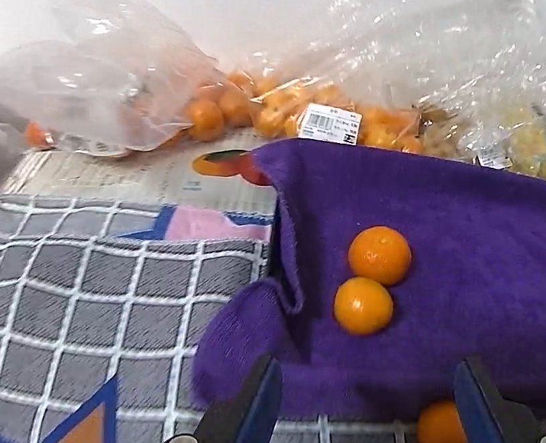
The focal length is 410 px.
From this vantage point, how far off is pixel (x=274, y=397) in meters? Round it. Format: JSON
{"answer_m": 0.10}

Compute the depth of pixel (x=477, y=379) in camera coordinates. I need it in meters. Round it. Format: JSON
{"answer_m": 0.09}

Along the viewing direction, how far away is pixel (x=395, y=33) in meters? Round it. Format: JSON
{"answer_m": 0.35}

